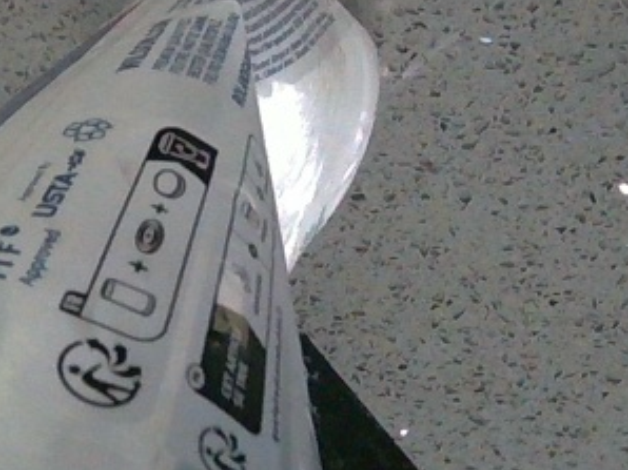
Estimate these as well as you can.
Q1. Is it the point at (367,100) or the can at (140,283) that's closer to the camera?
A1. Pretty sure it's the can at (140,283).

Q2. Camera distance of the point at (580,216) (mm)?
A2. Close to 238 millimetres.

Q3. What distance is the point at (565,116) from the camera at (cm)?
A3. Maybe 22.8 centimetres.

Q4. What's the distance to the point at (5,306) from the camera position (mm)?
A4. Around 63 millimetres.

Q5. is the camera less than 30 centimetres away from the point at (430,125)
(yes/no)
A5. Yes

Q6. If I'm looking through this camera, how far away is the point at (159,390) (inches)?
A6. Maybe 2.5 inches.

